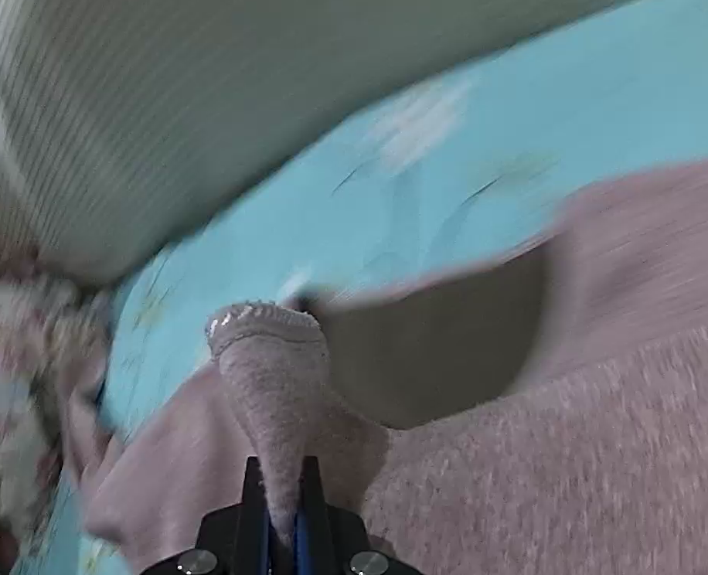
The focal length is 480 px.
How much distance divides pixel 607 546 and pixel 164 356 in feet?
1.227

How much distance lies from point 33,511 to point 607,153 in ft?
2.336

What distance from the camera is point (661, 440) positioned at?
14.2 cm

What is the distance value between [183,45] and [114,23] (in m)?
0.057

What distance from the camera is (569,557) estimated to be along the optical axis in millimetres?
134

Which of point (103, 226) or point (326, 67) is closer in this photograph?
point (326, 67)

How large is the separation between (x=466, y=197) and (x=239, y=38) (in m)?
0.186

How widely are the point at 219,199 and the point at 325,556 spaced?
39.8 centimetres

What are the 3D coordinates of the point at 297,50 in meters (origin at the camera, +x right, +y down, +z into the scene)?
(-0.033, -0.164, 0.298)

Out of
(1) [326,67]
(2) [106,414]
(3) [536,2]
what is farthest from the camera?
(2) [106,414]

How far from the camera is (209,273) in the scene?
40.2 cm

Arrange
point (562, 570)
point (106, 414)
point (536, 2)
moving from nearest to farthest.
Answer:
1. point (562, 570)
2. point (536, 2)
3. point (106, 414)

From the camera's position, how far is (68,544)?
1.247 feet

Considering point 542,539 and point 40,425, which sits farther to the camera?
point 40,425

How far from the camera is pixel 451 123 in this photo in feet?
0.916

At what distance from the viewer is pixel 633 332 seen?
17.4cm

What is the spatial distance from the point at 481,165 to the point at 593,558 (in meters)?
0.202

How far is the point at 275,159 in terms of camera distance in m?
0.383

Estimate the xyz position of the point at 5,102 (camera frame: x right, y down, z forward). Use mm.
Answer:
(-308, -187, 331)

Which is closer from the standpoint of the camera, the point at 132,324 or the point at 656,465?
the point at 656,465

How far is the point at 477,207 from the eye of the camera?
24.8 centimetres

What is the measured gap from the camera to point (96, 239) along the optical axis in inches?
19.55

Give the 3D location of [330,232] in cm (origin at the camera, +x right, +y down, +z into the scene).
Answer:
(-1.5, -3.7, 31.7)
